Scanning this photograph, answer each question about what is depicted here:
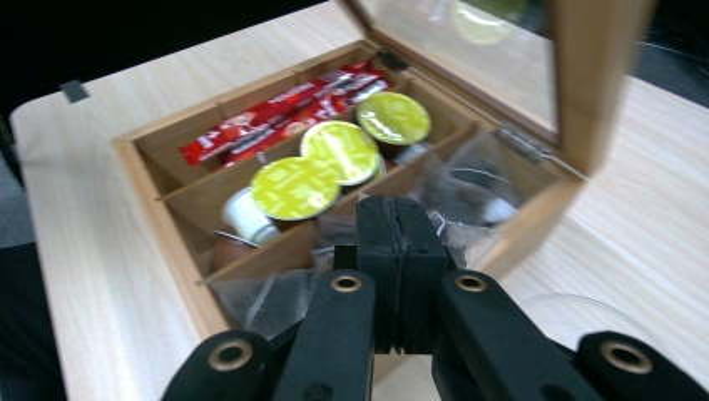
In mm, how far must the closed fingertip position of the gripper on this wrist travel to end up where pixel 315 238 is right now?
112

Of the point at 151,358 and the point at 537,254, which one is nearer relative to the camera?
the point at 151,358

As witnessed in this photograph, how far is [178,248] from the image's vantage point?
20.0 cm

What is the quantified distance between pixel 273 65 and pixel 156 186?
0.270 metres

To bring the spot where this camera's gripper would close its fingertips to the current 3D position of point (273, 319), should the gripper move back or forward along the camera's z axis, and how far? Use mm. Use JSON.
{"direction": "forward", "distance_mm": 88}

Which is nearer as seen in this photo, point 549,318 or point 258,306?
point 258,306

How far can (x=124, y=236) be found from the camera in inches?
11.63

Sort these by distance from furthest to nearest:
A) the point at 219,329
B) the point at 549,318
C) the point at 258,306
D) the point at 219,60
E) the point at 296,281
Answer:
the point at 219,60
the point at 549,318
the point at 296,281
the point at 258,306
the point at 219,329

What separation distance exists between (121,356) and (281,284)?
12.5 cm

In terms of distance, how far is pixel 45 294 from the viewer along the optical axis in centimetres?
31.0

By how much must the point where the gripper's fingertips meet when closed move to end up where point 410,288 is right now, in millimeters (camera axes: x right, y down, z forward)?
(3, 12, -35)

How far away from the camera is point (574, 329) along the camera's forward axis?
0.788ft

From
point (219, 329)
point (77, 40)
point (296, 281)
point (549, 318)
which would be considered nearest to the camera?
point (219, 329)

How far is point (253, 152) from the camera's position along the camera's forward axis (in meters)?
0.257

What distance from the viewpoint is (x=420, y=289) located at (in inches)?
3.07

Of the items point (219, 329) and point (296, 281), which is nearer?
point (219, 329)

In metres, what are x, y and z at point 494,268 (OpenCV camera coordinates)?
(0.083, 0.040, 0.214)

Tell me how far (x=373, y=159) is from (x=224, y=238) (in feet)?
0.363

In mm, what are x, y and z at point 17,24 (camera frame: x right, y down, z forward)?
(-522, -273, 563)

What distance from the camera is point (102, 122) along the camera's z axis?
15.30 inches

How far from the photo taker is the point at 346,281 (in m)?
0.073

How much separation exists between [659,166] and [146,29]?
76.3 centimetres

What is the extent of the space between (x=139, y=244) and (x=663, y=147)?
0.480 meters

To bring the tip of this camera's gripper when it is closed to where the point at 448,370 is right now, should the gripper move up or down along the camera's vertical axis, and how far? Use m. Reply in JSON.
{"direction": "down", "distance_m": 0.027}

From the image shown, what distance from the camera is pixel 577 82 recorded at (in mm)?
146

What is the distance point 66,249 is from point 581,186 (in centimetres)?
37.8

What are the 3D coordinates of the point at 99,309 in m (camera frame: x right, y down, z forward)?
(-0.181, 0.078, 0.256)
